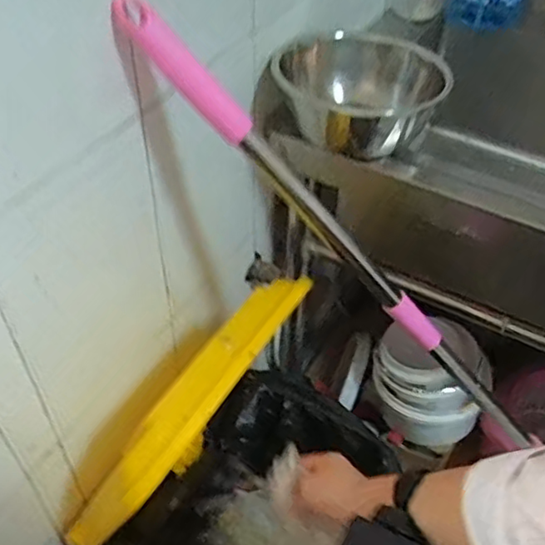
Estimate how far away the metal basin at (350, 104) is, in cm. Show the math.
Edges: (272, 79), (454, 79)
Actual size ≈ 22.4 cm
Apparent size = 454 − 272 = 182 px
Focal length ≈ 640 px
Depth = focal length × actual size ÷ apparent size = 640 × 22.4 ÷ 182 = 78.8 cm
